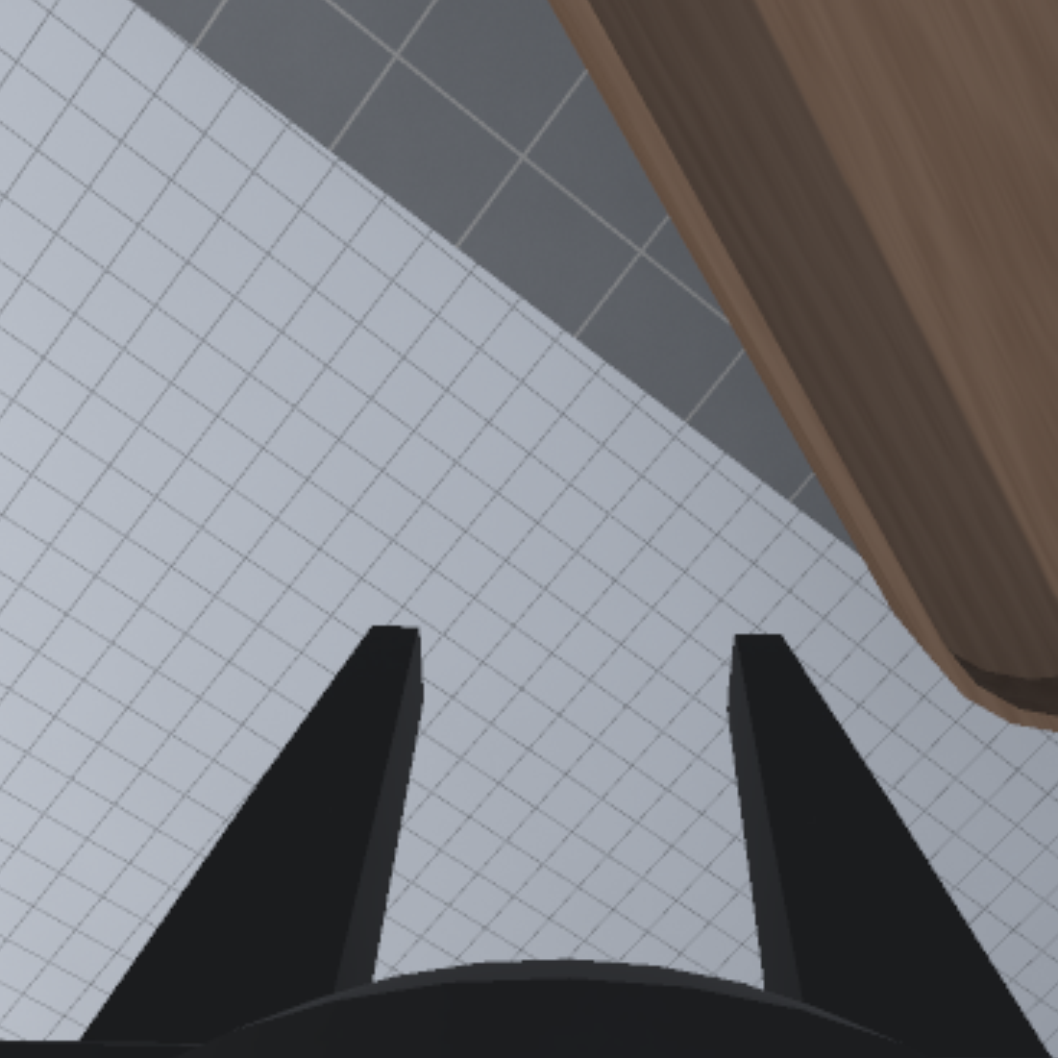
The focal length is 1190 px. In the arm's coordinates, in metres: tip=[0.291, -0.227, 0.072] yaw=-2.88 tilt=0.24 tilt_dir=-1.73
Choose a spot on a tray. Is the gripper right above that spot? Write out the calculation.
Tray: pixel (1045, 211)
Spot straight below the gripper: (519, 385)
Offset right in the image ≈ 0.098 m
Offset up in the image ≈ 0.034 m
Image right, in the arm's axes = (cos(yaw), sin(yaw)) = (cos(-2.88), sin(-2.88)) = (-0.966, -0.259)
Image up, in the arm's axes = (-sin(yaw), cos(yaw)) = (0.259, -0.966)
Move = offset right × image right + offset up × image up = 0.098 × (-0.966, -0.259) + 0.034 × (0.259, -0.966) = (-0.086, -0.058) m
New position = tip + move = (0.291, -0.227) + (-0.086, -0.058) = (0.205, -0.285) m
Distance to move = √((-0.086)² + (-0.058)²) = 0.104 m
Lined up (within 0.02 m)? 0.104 ≥ 0.02, so no
